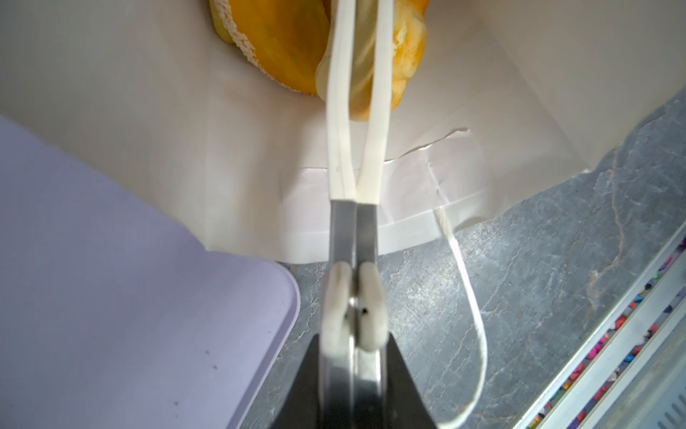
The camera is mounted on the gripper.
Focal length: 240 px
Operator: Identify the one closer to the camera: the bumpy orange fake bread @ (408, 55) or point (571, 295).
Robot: the bumpy orange fake bread @ (408, 55)
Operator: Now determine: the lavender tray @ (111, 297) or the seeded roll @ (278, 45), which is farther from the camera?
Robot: the lavender tray
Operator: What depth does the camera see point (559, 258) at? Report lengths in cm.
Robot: ~23.7 centimeters
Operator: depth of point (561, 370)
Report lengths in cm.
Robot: ~23.7 centimeters
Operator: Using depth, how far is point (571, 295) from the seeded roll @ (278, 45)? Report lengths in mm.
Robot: ~323 millimeters
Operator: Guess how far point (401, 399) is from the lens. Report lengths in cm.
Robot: ~6.8 centimeters
